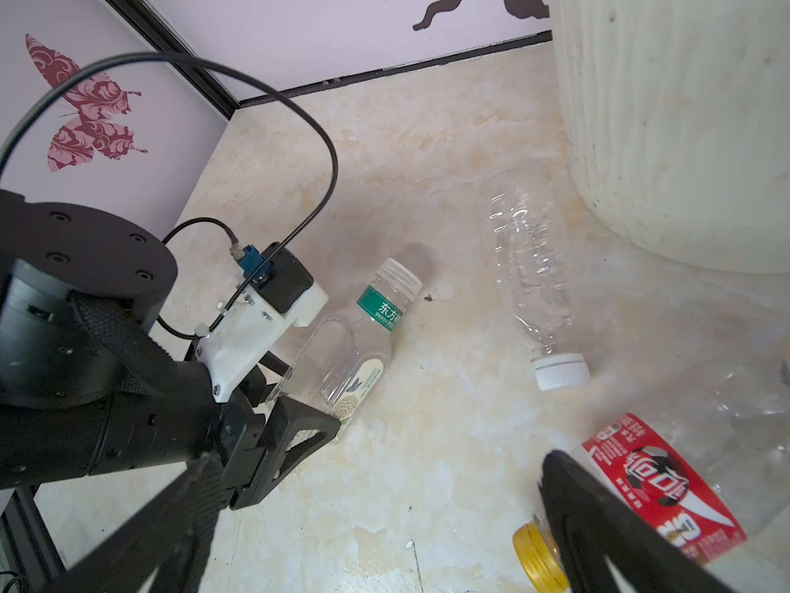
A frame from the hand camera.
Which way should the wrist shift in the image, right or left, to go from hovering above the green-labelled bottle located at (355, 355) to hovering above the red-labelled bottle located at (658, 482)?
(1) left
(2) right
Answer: 2
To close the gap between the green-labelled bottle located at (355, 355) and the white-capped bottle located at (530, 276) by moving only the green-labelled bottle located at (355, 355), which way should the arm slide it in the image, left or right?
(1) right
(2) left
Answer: 1
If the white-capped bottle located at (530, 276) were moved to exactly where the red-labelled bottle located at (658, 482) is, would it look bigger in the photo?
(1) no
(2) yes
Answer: 2
